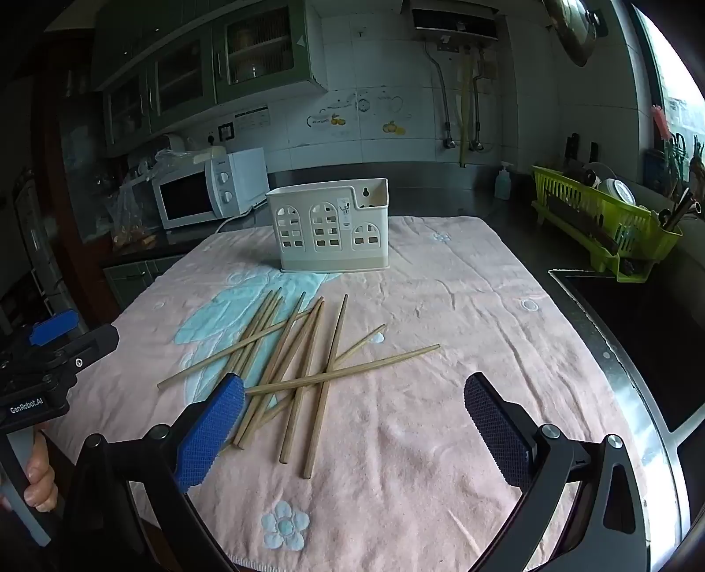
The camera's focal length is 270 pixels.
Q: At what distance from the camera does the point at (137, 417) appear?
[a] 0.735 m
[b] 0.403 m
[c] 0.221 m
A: c
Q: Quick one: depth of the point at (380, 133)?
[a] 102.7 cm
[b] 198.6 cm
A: a
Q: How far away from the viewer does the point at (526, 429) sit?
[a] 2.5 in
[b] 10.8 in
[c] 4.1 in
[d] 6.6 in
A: a
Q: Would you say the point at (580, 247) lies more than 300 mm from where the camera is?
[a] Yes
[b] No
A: a
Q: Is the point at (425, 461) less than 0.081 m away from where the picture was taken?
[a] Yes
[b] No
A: b
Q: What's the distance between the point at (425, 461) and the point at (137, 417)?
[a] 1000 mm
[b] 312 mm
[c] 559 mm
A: b
